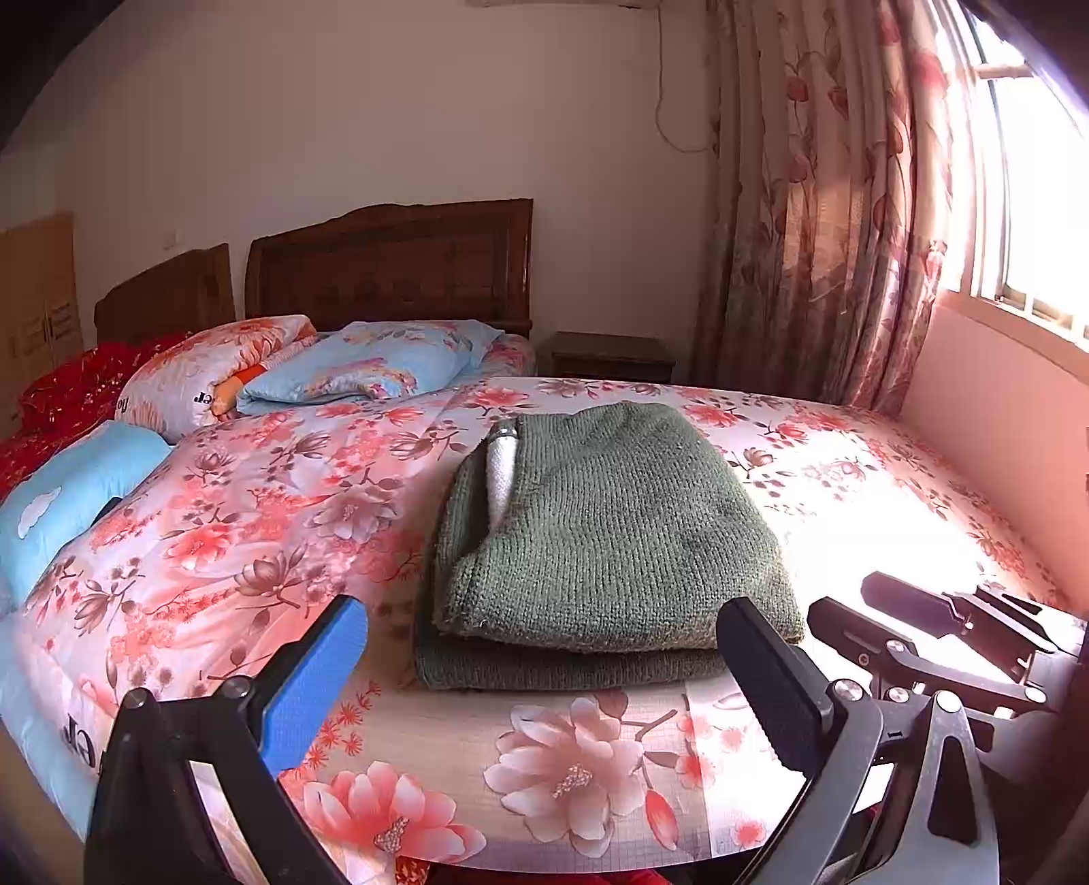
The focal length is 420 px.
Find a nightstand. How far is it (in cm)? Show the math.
Location: (621, 357)
Opposite edges: (550, 353), (674, 361)
Apparent size = sqrt((674 - 550)**2 + (361 - 353)**2) = 124 px
Actual size ~ 47.8 cm
Depth = focal length * actual size / apparent size = 420 * 47.8 / 124 = 161.9 cm
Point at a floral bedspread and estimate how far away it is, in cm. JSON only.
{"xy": [266, 517], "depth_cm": 32.8}
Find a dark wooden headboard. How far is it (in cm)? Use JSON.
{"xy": [455, 259], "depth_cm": 159.2}
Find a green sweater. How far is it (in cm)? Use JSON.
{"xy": [629, 529], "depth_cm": 23.2}
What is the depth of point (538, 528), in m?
0.211
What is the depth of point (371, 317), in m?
1.696
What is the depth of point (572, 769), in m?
0.169
